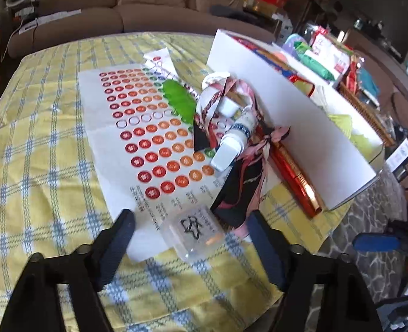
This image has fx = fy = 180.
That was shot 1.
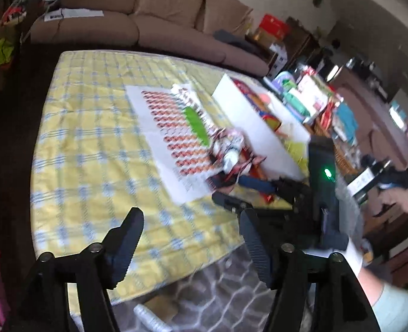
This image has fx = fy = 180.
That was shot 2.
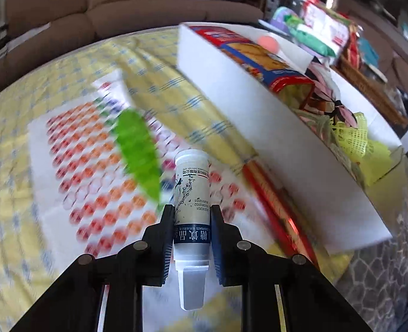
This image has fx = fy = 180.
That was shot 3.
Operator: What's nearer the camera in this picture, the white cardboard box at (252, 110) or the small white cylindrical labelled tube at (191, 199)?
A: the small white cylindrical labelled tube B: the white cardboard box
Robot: A
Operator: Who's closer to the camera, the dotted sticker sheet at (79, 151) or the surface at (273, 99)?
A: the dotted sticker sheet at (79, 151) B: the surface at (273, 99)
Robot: B
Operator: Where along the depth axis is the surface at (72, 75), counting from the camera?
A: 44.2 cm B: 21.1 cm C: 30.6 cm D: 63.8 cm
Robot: B
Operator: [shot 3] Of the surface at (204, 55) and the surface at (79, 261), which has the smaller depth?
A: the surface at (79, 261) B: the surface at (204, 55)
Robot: A
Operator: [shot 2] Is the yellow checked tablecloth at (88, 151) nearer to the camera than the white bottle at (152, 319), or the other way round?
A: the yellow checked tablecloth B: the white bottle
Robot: B
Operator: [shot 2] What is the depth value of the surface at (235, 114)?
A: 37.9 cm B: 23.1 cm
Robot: A
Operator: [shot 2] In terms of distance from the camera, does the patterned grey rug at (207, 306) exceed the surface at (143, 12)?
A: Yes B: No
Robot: B
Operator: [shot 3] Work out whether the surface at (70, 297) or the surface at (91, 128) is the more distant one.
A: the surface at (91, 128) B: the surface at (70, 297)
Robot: A
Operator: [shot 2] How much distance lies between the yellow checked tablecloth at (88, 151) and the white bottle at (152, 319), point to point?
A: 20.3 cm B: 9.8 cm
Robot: A
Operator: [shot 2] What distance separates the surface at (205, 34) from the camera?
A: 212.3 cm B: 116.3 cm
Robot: B
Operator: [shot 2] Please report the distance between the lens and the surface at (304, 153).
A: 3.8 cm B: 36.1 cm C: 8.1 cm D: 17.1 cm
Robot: B
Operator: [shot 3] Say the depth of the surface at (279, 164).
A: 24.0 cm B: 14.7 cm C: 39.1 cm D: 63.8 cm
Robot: B
